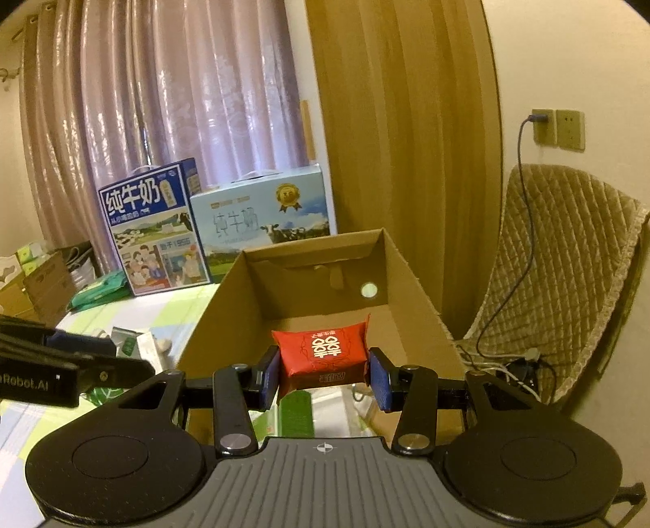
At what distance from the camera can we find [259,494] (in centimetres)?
4.2

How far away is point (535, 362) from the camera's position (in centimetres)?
57.4

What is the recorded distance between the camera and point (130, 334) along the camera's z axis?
0.44m

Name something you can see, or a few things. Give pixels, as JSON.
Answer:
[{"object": "cardboard box", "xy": [409, 296]}]

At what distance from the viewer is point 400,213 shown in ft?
2.48

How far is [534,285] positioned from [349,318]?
0.47m

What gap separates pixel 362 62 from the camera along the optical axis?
1.890ft

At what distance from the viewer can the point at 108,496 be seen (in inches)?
1.29

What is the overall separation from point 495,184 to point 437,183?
0.20m

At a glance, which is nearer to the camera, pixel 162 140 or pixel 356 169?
pixel 356 169

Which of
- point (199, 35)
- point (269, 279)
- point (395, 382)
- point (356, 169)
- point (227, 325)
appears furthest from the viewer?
point (199, 35)

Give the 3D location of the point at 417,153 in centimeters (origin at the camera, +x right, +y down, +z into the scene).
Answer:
(23.5, -31.8, 68.8)

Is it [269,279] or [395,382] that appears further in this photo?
[269,279]

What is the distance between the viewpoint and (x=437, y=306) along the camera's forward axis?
90.4cm

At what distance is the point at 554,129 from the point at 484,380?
2.357ft

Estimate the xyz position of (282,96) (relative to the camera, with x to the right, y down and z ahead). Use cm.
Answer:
(-19.6, -88.4, 125.3)

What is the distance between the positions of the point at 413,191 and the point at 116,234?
727mm

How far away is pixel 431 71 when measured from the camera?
0.59 meters
